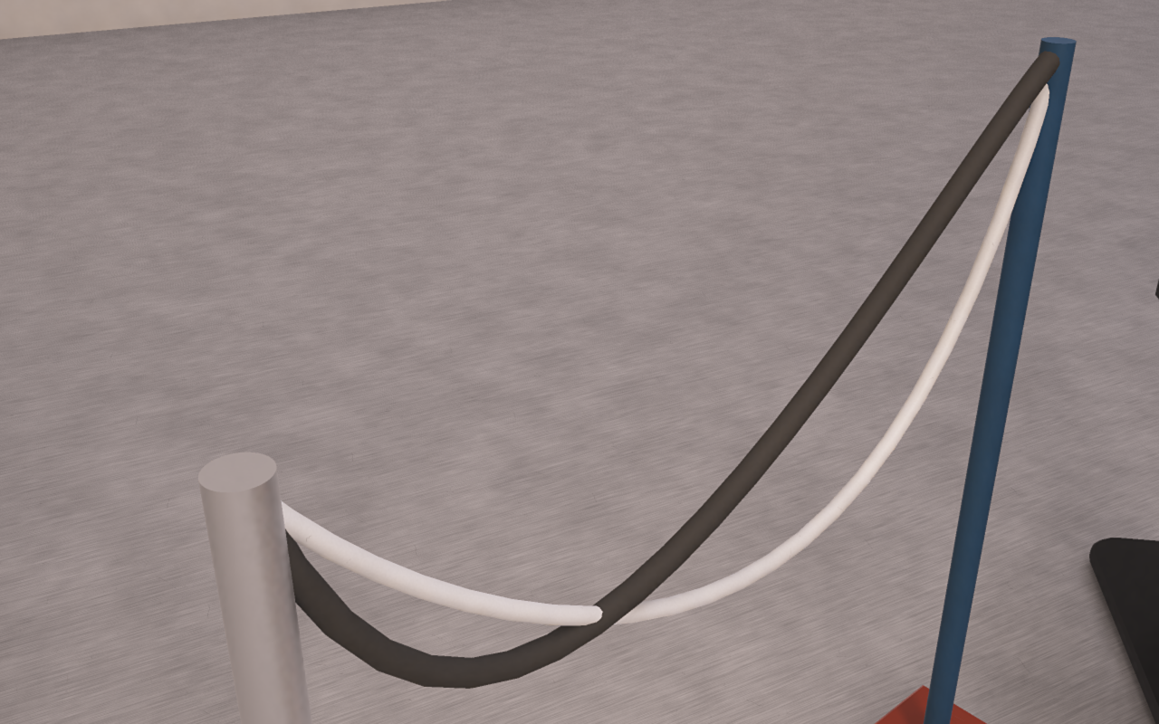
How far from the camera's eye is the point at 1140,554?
0.864 m

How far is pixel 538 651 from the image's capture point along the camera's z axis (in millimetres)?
400

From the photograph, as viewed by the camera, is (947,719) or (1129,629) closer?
(947,719)

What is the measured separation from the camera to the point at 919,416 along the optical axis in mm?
1072

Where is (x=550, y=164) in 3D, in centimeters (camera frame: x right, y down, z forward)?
(-4.4, -30.3, 178.2)

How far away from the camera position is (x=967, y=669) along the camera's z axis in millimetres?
767

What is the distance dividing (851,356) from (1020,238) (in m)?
0.130

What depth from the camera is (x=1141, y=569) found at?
0.847 m

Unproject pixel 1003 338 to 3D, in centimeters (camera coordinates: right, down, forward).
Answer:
(20.5, -1.2, 56.1)

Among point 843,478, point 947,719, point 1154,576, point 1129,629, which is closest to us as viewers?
point 947,719

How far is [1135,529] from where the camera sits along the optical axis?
0.909 meters

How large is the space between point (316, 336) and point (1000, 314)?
0.827m

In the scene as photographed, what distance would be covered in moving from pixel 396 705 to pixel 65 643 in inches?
9.49

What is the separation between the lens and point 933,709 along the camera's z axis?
0.668 metres

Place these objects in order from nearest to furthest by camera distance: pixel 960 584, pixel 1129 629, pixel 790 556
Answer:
pixel 790 556 → pixel 960 584 → pixel 1129 629

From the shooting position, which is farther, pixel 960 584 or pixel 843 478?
pixel 843 478

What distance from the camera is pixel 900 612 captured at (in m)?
0.820

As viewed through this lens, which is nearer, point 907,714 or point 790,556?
point 790,556

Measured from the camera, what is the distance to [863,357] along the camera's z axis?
118.1cm

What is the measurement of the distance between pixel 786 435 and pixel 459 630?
16.31 inches

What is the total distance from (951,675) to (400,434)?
54.9 cm

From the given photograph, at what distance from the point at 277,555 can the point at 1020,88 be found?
1.212 ft

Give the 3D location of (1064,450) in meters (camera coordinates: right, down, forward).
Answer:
(0.425, 0.077, 1.017)
